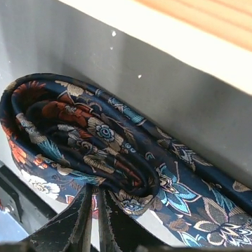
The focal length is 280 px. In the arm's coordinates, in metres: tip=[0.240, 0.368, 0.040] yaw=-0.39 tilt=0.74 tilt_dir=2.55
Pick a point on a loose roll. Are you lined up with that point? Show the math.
Loose roll: at (81, 141)
Where the gripper would land if it went straight down: (127, 163)
Gap right in the image ≈ -0.017 m
Gap up in the image ≈ 0.021 m
Image right, in the arm's axes = (cos(yaw), sin(yaw)) = (cos(-0.39), sin(-0.39)) = (0.925, -0.380)
Image up, in the arm's axes = (-sin(yaw), cos(yaw)) = (0.380, 0.925)
Move = gap right × image right + gap up × image up = -0.017 × (0.925, -0.380) + 0.021 × (0.380, 0.925) = (-0.008, 0.026) m
New position = tip + move = (0.240, 0.368) + (-0.008, 0.026) = (0.232, 0.394) m
Distance to move = √((-0.008)² + 0.026²) = 0.027 m
Lined up (within 0.02 m)? 0.027 ≥ 0.02, so no
